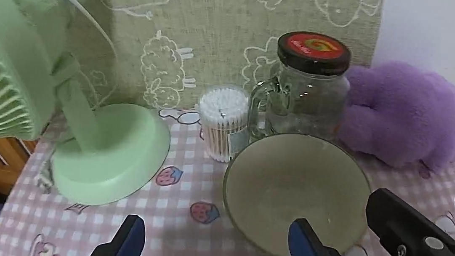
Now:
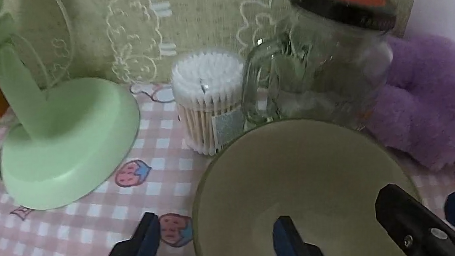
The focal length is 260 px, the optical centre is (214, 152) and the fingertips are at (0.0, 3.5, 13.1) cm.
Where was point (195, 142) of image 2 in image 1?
[215, 152]
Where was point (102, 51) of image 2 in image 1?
[136, 82]
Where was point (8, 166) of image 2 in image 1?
[63, 172]
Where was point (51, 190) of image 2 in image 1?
[104, 189]
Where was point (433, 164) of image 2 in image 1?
[395, 162]
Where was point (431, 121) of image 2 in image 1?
[390, 129]
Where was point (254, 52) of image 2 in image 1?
[256, 90]
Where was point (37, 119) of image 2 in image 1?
[89, 135]
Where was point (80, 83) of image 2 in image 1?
[119, 107]
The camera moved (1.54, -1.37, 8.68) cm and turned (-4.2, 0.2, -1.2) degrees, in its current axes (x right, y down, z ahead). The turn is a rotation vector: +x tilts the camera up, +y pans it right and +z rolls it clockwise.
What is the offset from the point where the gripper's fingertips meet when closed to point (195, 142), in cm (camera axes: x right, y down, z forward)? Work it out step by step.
Same point in image 1: (215, 152)
Lens distortion: small
Corrected for the turn = (215, 152) rotated by (4.2, -0.2, 1.2) degrees = (214, 133)
Shift in x = 214 - 195 = 19 px
Pixels from centre = 214 - 214 = 0 px
Depth = (focal length * move right - pixels from centre * move ahead) / shift = (260 * 1.54 - 0 * 8.68) / 19 = (400.4 - 0) / 19 = 400.4 / 19 = 21.1 cm
Right of the camera = (x - centre x) * depth / focal length = (195 - 214) * 21.1 / 260 = -1.5 cm
Down from the camera = (y - centre y) * depth / focal length = (142 - 152) * 21.1 / 260 = -0.8 cm
Offset = (right, down, depth) - fingertips = (-1.5, -0.8, 21.1) - (0.0, 3.5, 13.1) = (-1.5, -4.3, 8.0) cm
Between the fingers? no
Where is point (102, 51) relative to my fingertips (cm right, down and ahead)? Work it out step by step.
Same point in image 1: (136, 82)
Lens distortion: too large to triangulate
Estimated depth ≈ 26.6 cm
Right of the camera ≈ -13.1 cm
Down from the camera ≈ -11.8 cm
Offset = (right, down, depth) - fingertips = (-13.1, -11.8, 26.6) - (0.0, 3.5, 13.1) = (-13.1, -15.3, 13.5) cm
Between the fingers? no
